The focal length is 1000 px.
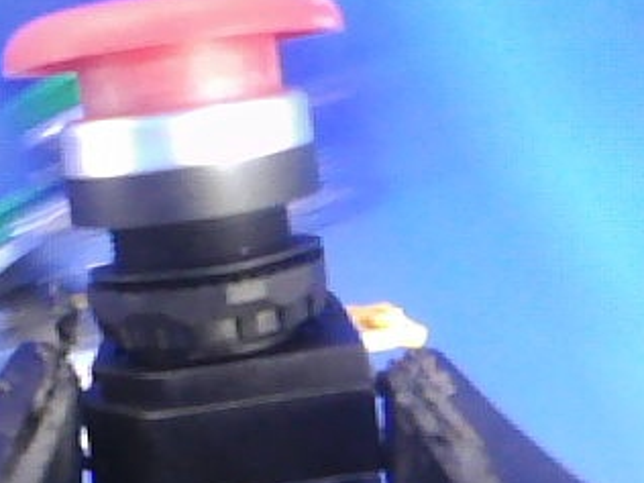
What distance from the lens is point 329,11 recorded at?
0.357ft

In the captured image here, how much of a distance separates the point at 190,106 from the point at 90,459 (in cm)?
3.9

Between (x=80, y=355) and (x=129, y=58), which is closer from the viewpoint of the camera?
(x=129, y=58)

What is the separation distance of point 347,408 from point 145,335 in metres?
0.022

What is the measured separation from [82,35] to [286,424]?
4.4 cm

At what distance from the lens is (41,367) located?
105mm

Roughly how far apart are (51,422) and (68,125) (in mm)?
32

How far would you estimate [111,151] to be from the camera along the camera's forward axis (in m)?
0.101

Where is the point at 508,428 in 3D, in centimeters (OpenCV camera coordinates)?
(1.7, 1.7, 9.6)

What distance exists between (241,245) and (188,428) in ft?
0.064

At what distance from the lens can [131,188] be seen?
0.332ft

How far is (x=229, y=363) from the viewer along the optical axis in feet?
0.335

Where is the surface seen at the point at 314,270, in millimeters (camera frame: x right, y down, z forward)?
(-1, 3, 110)

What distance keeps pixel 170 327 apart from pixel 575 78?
11.25 inches

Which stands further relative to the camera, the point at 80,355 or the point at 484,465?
the point at 80,355

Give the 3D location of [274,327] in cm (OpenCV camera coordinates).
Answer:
(-0.5, 0.9, 10.5)

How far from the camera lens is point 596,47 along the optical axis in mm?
363

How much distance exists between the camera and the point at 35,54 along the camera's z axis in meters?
0.101

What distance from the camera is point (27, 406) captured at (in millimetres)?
96

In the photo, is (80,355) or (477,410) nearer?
(477,410)

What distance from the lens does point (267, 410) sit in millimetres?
102
